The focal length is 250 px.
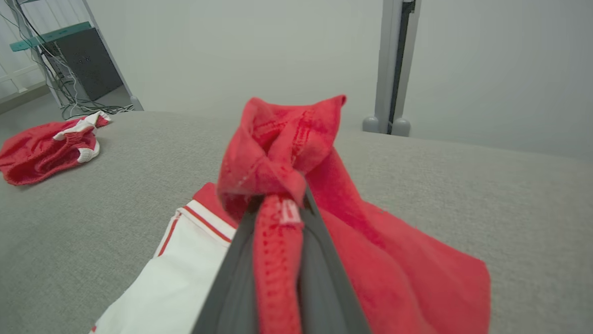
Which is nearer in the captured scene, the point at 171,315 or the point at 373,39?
the point at 171,315

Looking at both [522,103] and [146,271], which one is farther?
[522,103]

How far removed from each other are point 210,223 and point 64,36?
214.5cm

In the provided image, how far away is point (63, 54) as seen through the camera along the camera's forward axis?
1.503m

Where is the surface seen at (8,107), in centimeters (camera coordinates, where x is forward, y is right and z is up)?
(201.4, -266.0, 55.2)

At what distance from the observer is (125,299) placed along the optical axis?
169 mm

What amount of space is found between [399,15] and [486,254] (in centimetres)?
47.0

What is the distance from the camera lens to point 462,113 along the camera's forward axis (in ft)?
1.764

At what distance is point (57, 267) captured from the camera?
21.7 centimetres

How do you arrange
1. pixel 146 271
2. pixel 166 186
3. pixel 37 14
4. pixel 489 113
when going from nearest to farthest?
pixel 146 271, pixel 166 186, pixel 489 113, pixel 37 14

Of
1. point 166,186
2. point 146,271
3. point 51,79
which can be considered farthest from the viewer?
point 51,79

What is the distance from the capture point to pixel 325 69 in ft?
1.959

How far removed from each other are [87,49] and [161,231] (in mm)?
2145

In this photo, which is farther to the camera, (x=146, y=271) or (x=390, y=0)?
(x=390, y=0)

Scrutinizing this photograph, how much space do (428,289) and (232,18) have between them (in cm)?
69.2

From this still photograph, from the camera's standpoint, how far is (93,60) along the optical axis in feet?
5.493

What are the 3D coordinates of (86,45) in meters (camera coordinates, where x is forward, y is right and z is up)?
(1.618, -1.490, 0.868)

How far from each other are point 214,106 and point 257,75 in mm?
231

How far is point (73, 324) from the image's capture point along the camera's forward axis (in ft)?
0.578

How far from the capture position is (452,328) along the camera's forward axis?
0.473 feet

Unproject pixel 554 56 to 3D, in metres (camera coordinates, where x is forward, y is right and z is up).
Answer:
(0.418, 0.446, 0.190)

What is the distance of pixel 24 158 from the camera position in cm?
33.5

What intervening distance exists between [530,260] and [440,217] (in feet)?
0.214
